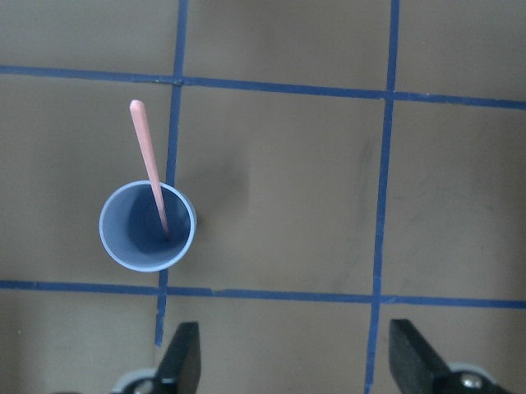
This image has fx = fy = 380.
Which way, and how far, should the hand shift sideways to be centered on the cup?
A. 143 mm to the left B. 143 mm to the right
A
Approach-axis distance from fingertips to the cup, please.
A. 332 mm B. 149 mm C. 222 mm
C
